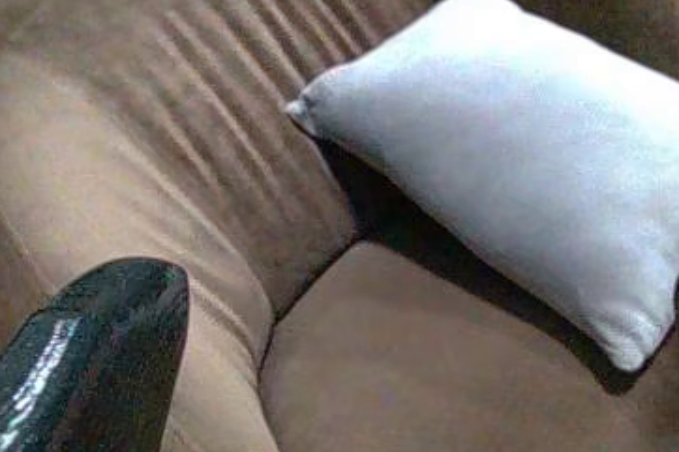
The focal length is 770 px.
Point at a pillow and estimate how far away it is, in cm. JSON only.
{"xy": [574, 164], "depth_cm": 60.0}
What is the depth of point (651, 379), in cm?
56.5
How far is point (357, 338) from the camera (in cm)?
70.9
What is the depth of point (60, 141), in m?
0.59
